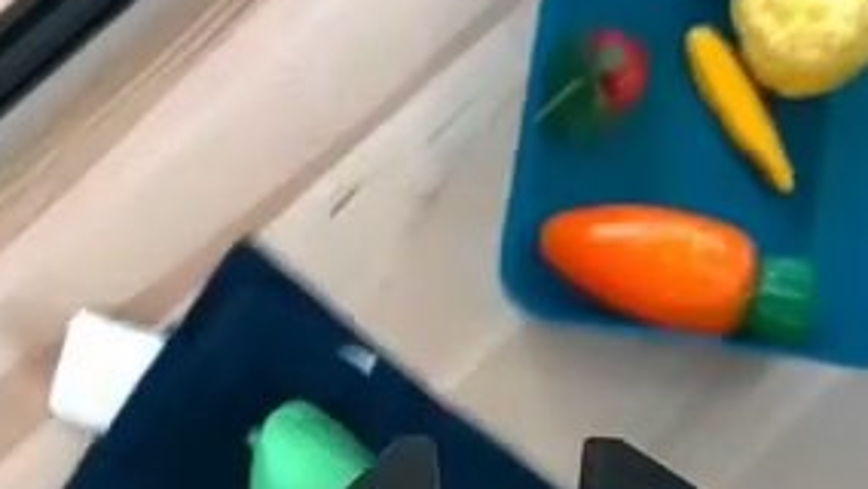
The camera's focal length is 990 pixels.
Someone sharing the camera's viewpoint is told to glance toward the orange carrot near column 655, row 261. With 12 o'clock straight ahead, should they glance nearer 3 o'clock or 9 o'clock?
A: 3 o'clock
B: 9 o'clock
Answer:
A
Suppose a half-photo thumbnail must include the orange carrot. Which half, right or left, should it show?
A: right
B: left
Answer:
A
